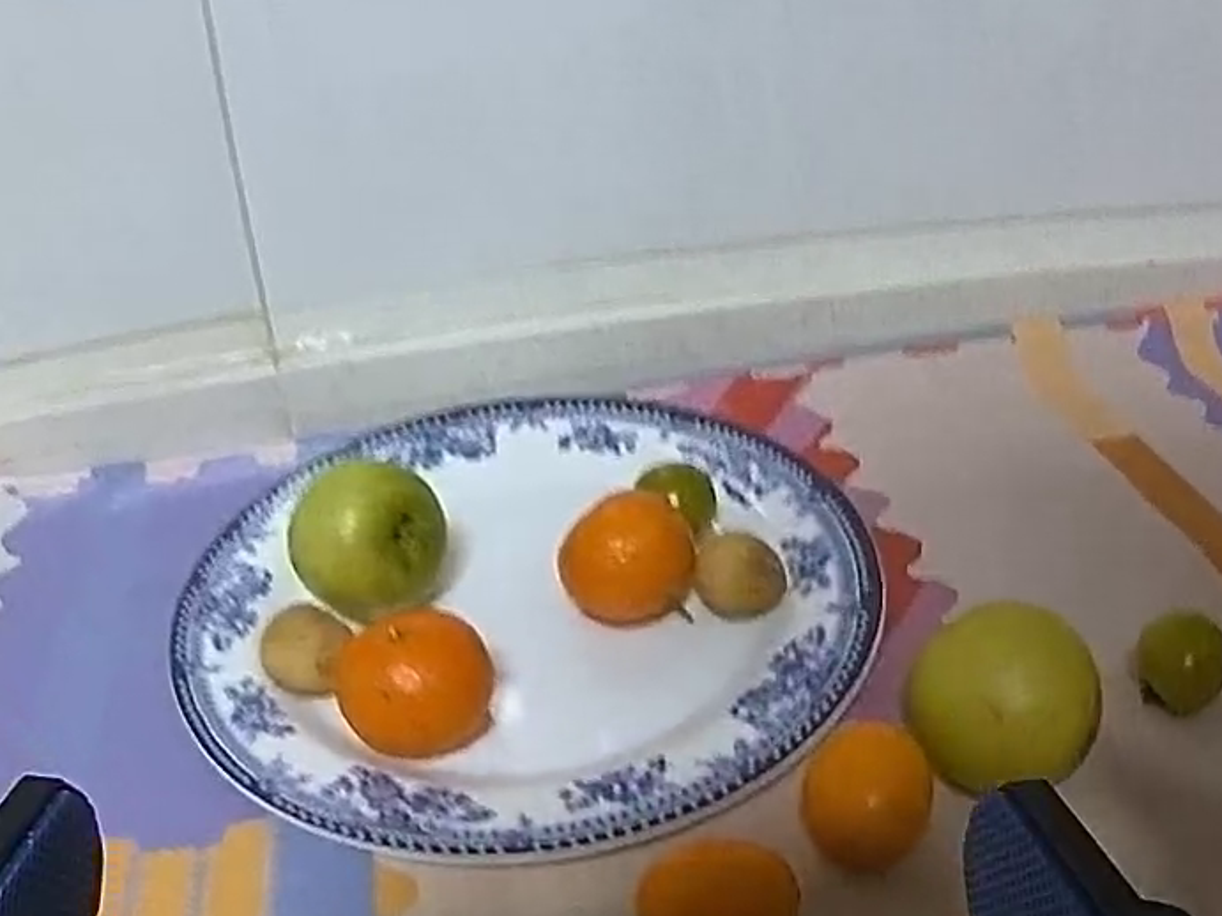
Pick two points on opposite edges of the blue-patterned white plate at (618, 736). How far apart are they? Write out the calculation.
Actual size ≈ 21.3 cm
Edge pixels: (175, 629), (878, 629)
Size in the image = 878 − 175 = 703 px
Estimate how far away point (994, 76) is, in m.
0.40
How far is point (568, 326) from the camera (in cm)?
42.3
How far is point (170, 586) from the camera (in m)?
0.37
